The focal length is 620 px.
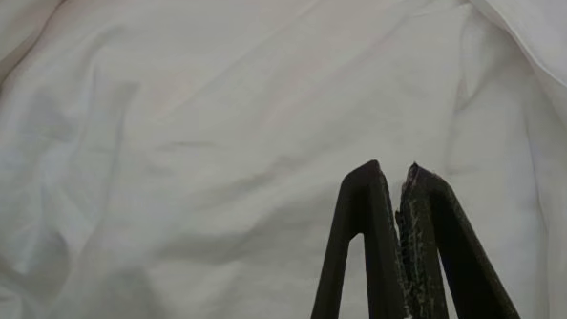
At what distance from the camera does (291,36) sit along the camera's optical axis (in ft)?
1.243

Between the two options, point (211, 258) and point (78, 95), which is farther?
point (78, 95)

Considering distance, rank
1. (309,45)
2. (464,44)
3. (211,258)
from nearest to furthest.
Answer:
(211,258), (464,44), (309,45)

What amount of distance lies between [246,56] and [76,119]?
105mm

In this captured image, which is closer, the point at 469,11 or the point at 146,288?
the point at 146,288

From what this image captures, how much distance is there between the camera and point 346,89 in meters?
0.337

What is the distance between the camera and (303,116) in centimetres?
33.1

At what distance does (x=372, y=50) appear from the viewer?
35.4 centimetres

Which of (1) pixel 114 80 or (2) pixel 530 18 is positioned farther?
(1) pixel 114 80

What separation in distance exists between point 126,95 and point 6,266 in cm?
13.6

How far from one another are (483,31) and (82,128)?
0.776 feet

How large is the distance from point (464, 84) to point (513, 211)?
74mm

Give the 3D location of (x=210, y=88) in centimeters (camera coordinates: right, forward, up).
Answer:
(-3.9, 35.1, 3.8)

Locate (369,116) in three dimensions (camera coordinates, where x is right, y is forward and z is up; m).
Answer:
(0.046, 0.325, 0.022)

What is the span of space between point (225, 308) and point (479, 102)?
0.572 ft

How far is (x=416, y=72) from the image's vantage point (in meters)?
0.332

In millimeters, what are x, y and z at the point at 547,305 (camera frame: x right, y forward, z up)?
(131, 287, -72)

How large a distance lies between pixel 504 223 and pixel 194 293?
6.45 inches

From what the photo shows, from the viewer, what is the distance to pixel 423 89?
32.7cm

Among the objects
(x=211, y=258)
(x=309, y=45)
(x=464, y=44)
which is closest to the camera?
(x=211, y=258)

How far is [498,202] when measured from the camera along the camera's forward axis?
31.6 centimetres

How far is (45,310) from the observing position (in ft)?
1.258

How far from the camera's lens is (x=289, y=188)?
31.1cm
